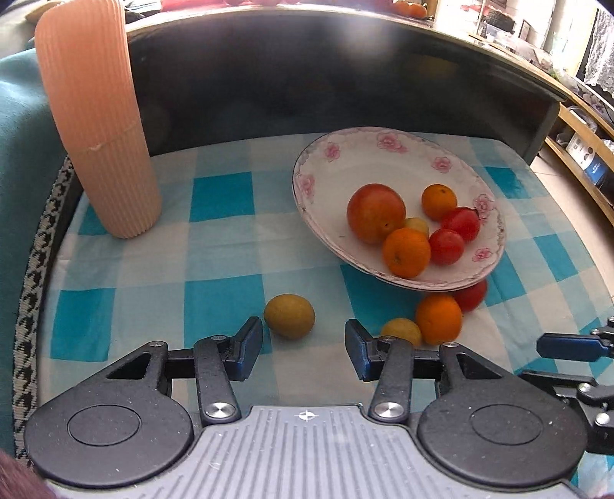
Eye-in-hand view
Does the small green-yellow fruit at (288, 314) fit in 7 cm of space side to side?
Yes
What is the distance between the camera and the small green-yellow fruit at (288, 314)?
Maybe 16.3 cm.
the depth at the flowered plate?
It's about 25.8 cm away.
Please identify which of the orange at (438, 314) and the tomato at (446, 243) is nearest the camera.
The orange, by the look of it.
